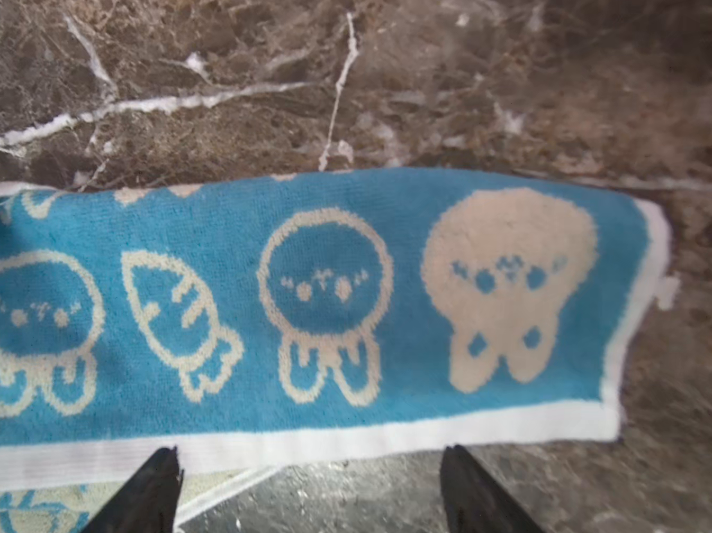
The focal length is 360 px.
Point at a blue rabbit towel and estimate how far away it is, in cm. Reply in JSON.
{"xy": [284, 319], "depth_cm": 13.9}
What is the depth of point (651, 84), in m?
0.119
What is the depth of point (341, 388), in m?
0.133
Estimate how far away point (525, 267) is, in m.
0.114
